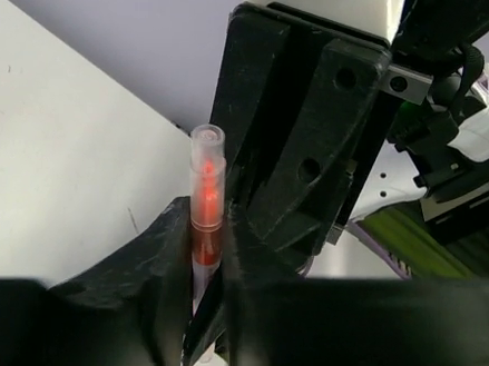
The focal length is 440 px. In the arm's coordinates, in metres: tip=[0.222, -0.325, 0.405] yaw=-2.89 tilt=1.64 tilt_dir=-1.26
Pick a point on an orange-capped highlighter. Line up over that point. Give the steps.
Orange-capped highlighter: at (207, 164)
Spot straight below the gripper: below the picture
Error right in the picture ≈ -0.018 m
Error up in the picture ≈ -0.009 m (measured in the arm's xy plane; from this camera angle, the point appears above the landing spot)
Picture right, in the arm's axes = (cos(yaw), sin(yaw)) = (cos(-2.89), sin(-2.89)) = (-0.969, -0.249)
Picture up, in the arm's axes = (-sin(yaw), cos(yaw)) = (0.249, -0.969)
Move = error right * picture right + error up * picture up = -0.018 * (-0.969, -0.249) + (-0.009) * (0.249, -0.969) = (0.015, 0.013) m
Target = tip + move = (0.222, -0.325) + (0.015, 0.013) = (0.237, -0.312) m
Length of the move = sqrt(0.015^2 + 0.013^2) = 0.01985 m
Lined up to begin with (within 0.02 m)? 0.01985 < 0.02, so yes
